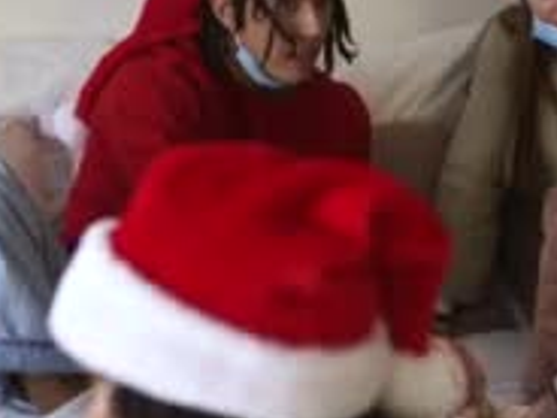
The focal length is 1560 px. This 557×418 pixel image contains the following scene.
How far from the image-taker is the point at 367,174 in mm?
1064

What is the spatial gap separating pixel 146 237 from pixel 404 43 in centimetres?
152

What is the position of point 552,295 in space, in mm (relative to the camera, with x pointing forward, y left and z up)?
(2165, -383, -121)

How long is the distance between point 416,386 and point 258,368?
0.55 feet

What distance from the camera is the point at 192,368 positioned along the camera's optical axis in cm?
105

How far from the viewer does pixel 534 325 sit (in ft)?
7.24

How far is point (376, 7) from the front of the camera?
2613mm

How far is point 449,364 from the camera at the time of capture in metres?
1.22

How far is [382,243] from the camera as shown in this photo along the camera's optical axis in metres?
1.06

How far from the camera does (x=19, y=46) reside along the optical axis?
2.45m

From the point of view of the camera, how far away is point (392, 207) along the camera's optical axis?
3.44 ft

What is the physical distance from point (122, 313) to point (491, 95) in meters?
1.39

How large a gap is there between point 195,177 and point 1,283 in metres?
1.05

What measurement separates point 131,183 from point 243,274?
1.10m

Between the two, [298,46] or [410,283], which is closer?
[410,283]

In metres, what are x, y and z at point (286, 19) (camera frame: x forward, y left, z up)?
(2.16, -0.01, 0.26)

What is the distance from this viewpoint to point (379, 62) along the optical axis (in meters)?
2.51

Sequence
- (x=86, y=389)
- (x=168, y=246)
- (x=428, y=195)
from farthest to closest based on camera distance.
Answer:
(x=428, y=195) → (x=86, y=389) → (x=168, y=246)

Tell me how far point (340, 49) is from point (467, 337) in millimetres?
479

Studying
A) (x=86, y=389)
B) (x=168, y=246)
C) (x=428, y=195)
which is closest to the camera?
(x=168, y=246)

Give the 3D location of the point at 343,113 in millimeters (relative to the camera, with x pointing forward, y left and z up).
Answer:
(2253, -95, 138)

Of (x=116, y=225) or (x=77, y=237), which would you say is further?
(x=77, y=237)

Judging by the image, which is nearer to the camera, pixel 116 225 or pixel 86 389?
pixel 116 225
